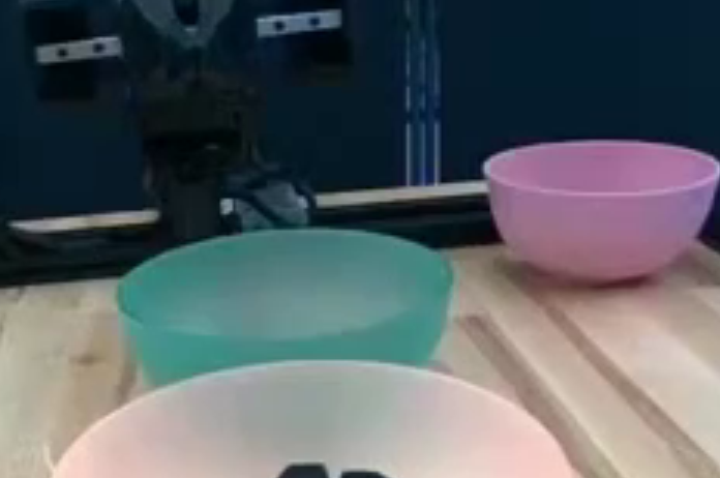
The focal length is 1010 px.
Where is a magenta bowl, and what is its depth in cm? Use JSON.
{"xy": [597, 203], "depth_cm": 62.5}
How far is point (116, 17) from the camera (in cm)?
54.3
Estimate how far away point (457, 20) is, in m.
1.58
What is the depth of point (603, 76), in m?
1.62
